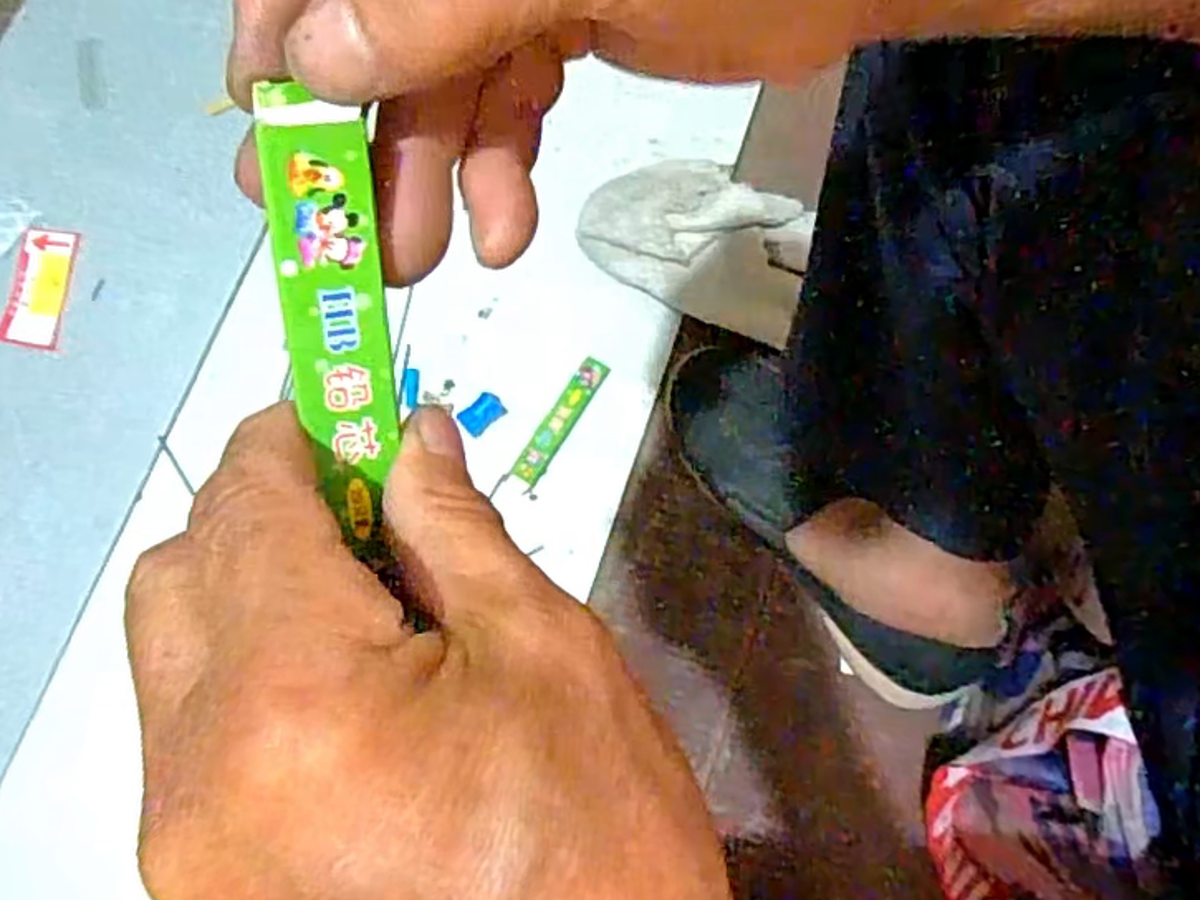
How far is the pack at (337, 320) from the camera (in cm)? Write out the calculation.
Endpoints: (305, 91), (358, 556)
Actual size ≈ 8.4 cm
Apparent size = √((358 - 305)² + (556 - 91)²) = 468 px
Focal length ≈ 950 px
Depth = focal length · actual size / apparent size = 950 · 8.4 / 468 = 17.1 cm
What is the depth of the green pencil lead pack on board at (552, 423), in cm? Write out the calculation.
Endpoints: (599, 360), (520, 482)
Actual size ≈ 10.1 cm
Apparent size = √((599 - 520)² + (482 - 360)²) = 145 px
Depth = focal length · actual size / apparent size = 950 · 10.1 / 145 = 66.2 cm
